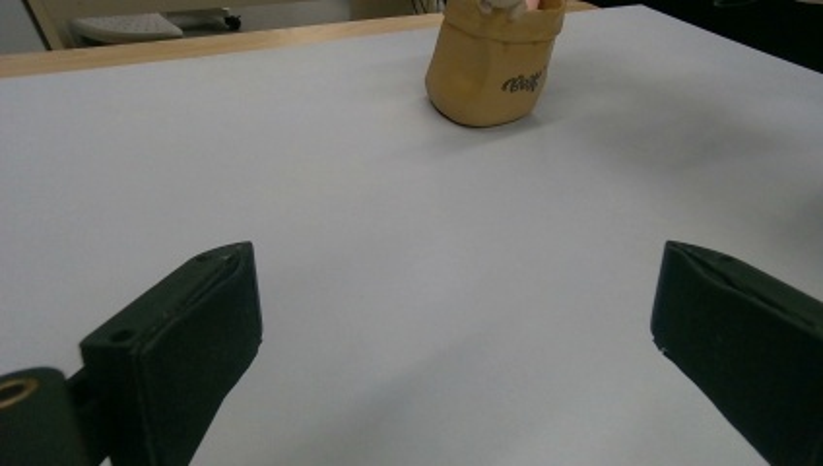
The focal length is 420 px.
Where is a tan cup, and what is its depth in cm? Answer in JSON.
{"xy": [492, 49], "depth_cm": 25.8}
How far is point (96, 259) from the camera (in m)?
0.18
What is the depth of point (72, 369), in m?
0.14
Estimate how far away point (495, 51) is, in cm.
25.8
